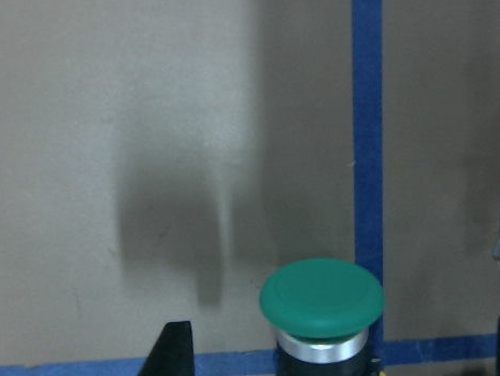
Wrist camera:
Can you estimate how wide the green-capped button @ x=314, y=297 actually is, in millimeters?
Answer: Best guess: 37 mm.
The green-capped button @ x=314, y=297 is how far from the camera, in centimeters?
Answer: The depth is 14.9 cm.
